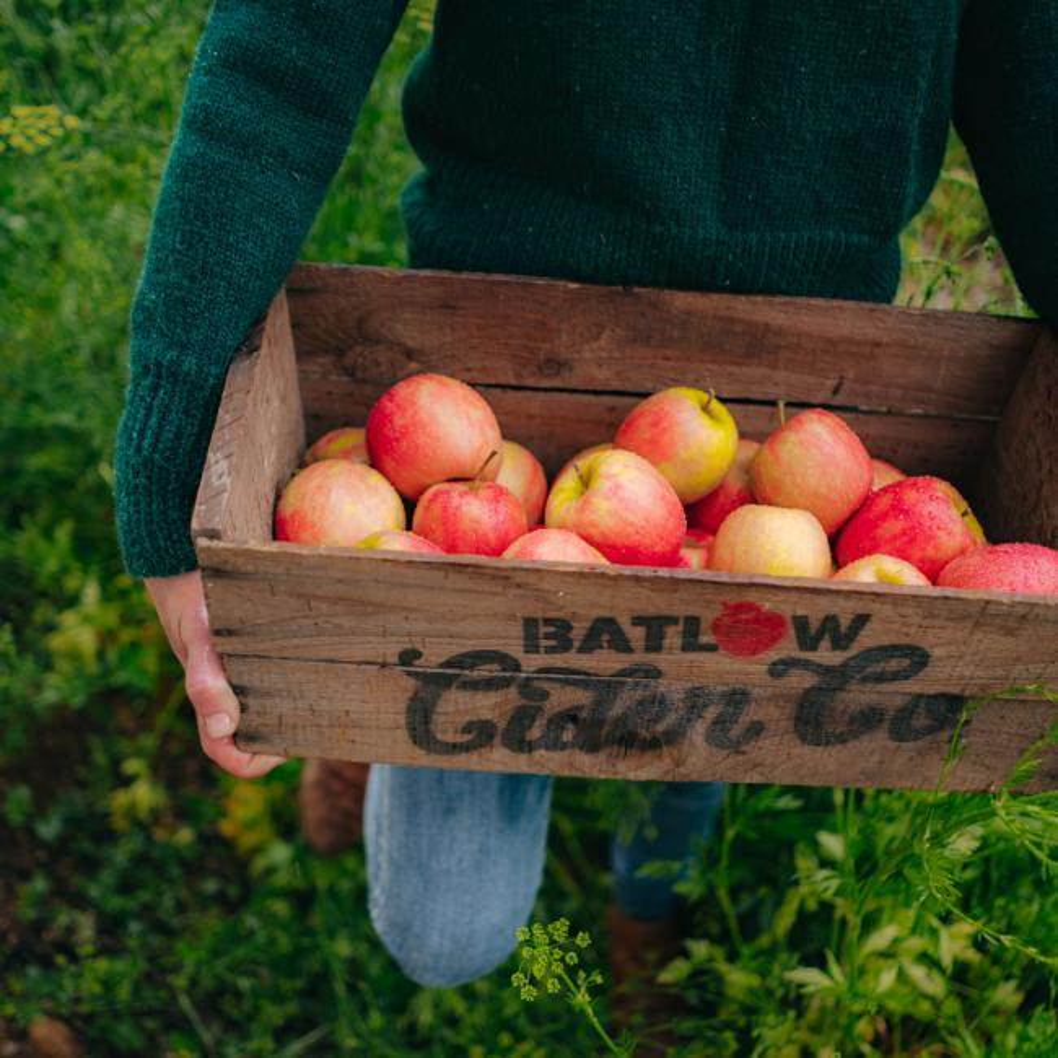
1. Need the camera-distance difference: pixel x=930, y=108 minus the wooden crate slat @ x=630, y=625. A rough figure will do.
About 8 inches
2. What distance is the ribbed cuff from the camera at? A rough figure will do.
About 36 inches
3. What's the camera's distance to the pink striped apple @ x=337, y=505? A rough figure will do.
About 37 inches
4. Checking: how far is pixel x=451, y=251 from my camera right now? A rough figure will do.
About 42 inches
5. How far does pixel x=915, y=769 lie from the point of view of this shot? A rough figure will do.
About 36 inches
6. Tell me the distance from the viewpoint to pixel x=507, y=163. A rough figure will do.
About 41 inches
7. How long would a straight line from pixel x=507, y=163 to the ribbed cuff @ x=161, y=466 be? A rough figure will do.
About 12 inches
